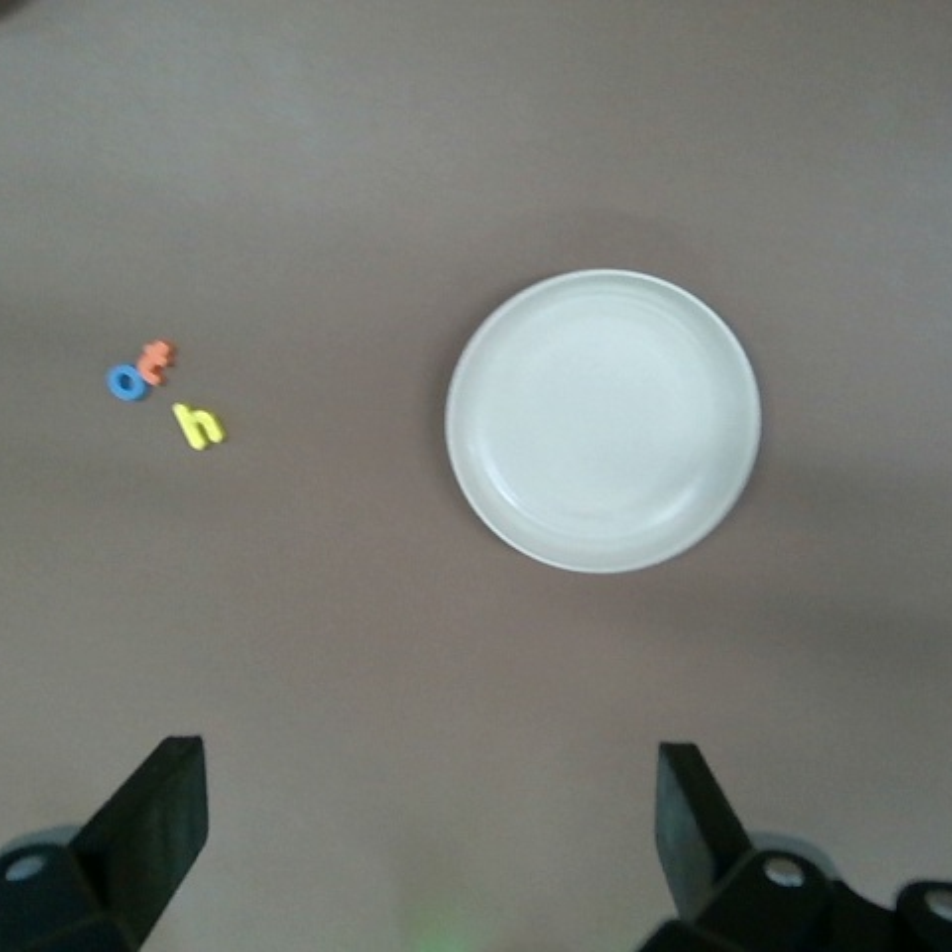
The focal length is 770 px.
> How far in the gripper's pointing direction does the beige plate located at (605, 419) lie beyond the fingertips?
Still 35.7 cm.
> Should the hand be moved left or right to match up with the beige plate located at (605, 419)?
Right, as far as I can tell.
